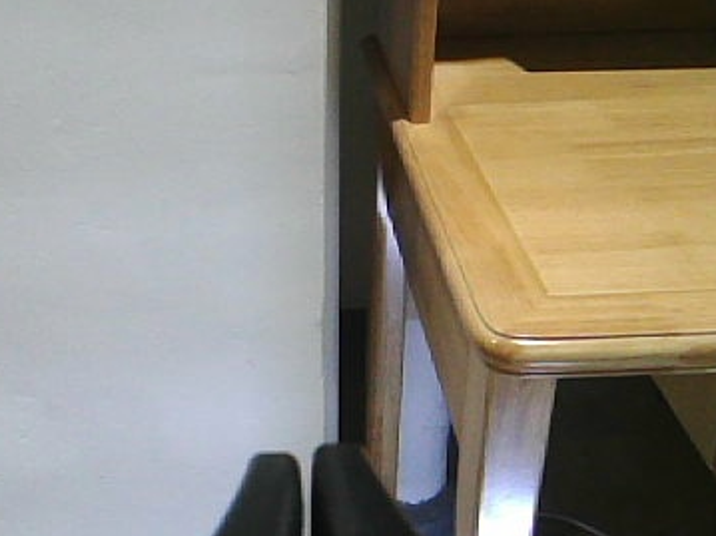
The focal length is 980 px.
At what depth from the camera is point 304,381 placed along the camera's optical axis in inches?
33.76

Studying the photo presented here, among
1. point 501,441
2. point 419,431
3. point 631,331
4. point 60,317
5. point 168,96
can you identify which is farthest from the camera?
point 419,431

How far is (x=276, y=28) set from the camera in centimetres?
70.1

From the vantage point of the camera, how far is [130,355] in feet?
2.709

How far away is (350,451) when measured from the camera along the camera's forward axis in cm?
11.5

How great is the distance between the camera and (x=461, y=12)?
0.936 metres

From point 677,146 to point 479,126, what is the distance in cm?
13.9

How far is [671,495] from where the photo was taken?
1.477 m

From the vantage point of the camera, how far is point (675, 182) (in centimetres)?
66.7

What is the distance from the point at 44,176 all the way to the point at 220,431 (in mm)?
279

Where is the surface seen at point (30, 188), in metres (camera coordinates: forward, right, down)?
(0.742, -0.248, -0.061)

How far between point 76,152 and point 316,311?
0.766 feet

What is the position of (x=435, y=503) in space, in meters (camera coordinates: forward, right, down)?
(1.335, 0.104, 0.316)

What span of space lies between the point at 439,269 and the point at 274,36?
0.737 ft

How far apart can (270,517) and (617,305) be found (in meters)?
0.461

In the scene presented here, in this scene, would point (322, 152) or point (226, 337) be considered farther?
point (226, 337)

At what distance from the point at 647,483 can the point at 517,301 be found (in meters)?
1.064

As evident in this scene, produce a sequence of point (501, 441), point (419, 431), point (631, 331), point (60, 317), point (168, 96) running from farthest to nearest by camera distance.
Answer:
1. point (419, 431)
2. point (60, 317)
3. point (168, 96)
4. point (501, 441)
5. point (631, 331)

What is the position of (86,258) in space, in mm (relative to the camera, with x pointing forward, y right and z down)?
(776, -215, -8)

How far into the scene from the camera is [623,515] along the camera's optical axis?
1435 millimetres

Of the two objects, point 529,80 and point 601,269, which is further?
point 529,80

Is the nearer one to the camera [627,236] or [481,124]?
[627,236]

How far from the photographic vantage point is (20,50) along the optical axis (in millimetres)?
690
